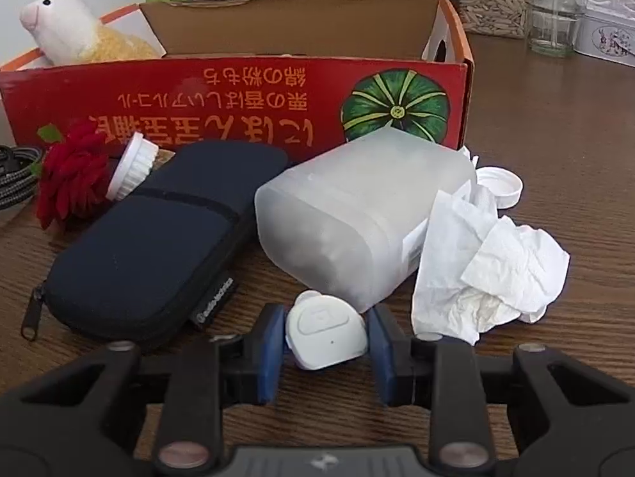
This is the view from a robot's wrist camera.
quick depth q: does the red cardboard box at x=301, y=73 need to go farther from the cam or closer to the cam to get to the dark zip pouch at x=145, y=270? closer
Does the frosted plastic container at x=344, y=220 measure more than 10 cm in width? Yes or no? no
If the robot picked up the white lid at x=504, y=183 and set it down at the dark zip pouch at x=145, y=270, would the object move farther from the camera or closer to the camera? closer
Would a person carrying the white lid at x=504, y=183 over to the red cardboard box at x=301, y=73 have to move it toward the right or the left side of the photo? left
So if the frosted plastic container at x=344, y=220 were to go to where the white lid at x=504, y=183 is, what's that move in the camera's left/right, up/down and forward/back? In centimeters, please. 9.5 to the right, 1.8 up and 8.0 forward
Toward which side of the frame must the red cardboard box at x=301, y=73 be moved to get to the plush alpaca at x=63, y=27? Say left or right. left
When the dark zip pouch at x=145, y=270 is moved to the white lid at x=504, y=183, does it go right or left in the photo? right
